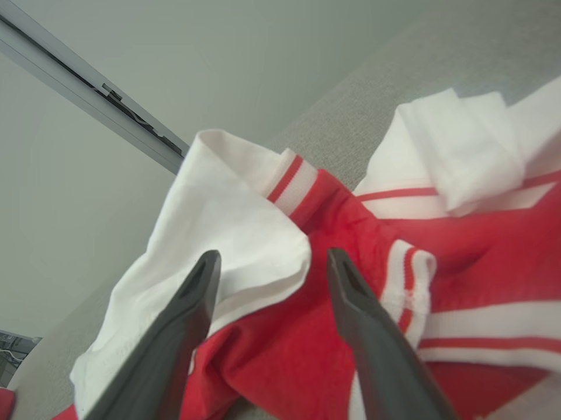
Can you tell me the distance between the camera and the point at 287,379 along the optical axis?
9.5 cm

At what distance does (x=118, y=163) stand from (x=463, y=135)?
1.975 feet

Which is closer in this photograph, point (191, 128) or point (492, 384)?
point (492, 384)

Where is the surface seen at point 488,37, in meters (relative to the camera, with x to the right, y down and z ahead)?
(0.122, -0.102, 0.176)

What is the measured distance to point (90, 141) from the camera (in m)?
0.53

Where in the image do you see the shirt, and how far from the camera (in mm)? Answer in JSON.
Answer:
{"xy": [510, 263], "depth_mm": 88}

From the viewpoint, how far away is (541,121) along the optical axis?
0.292 ft

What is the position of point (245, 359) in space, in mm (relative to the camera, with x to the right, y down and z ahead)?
(-13, 55, 101)

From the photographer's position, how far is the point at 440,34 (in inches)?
8.17

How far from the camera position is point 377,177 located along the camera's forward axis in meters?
0.13

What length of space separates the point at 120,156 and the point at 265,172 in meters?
0.54

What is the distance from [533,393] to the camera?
3.03 inches

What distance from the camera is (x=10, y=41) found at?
415 millimetres

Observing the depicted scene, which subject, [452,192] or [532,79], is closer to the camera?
[452,192]

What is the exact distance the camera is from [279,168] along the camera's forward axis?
0.376 ft

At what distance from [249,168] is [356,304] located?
64mm

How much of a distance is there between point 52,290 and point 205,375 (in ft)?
3.04

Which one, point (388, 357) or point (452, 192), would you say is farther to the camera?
point (452, 192)
